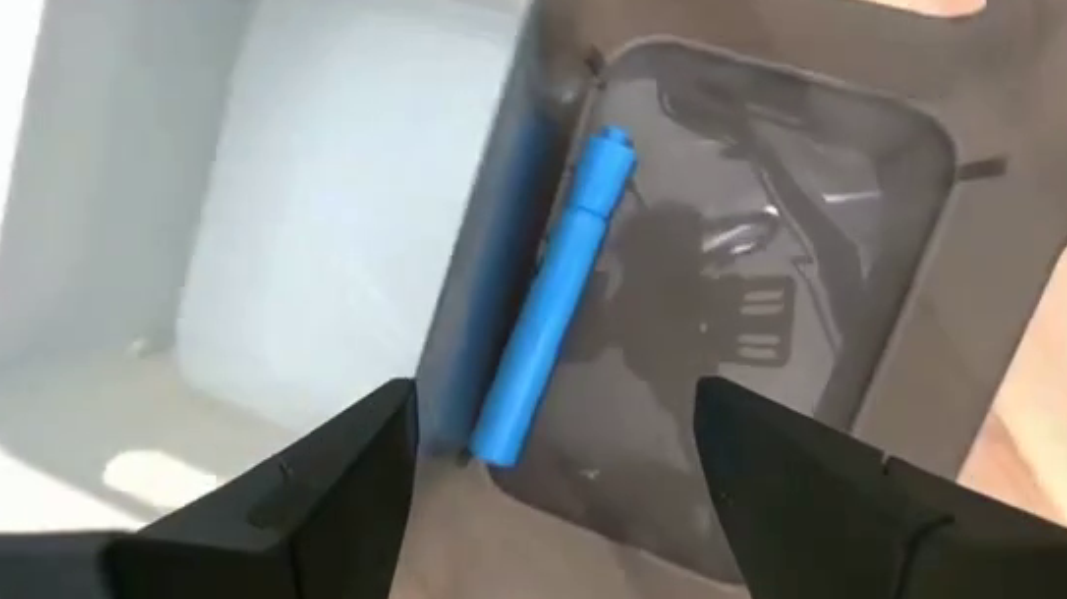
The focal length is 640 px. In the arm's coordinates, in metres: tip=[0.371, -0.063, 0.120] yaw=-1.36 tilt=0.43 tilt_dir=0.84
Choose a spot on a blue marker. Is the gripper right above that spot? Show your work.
Blue marker: at (606, 165)
Spot straight below the gripper: (624, 352)
Gap right in the picture: about -0.003 m
Gap up in the picture: about 0.062 m
Picture right, in the arm's axes = (cos(yaw), sin(yaw)) = (cos(-1.36), sin(-1.36)) = (0.209, -0.978)
Picture up, in the arm's axes = (-sin(yaw), cos(yaw)) = (0.978, 0.209)
Move = gap right * picture right + gap up * picture up = -0.003 * (0.209, -0.978) + 0.062 * (0.978, 0.209) = (0.060, 0.016) m
Goal = tip + move = (0.371, -0.063) + (0.060, 0.016) = (0.431, -0.047) m
Distance to move = sqrt(0.060^2 + 0.016^2) = 0.062 m
Lined up (within 0.02 m)? 0.062 >= 0.02, so no
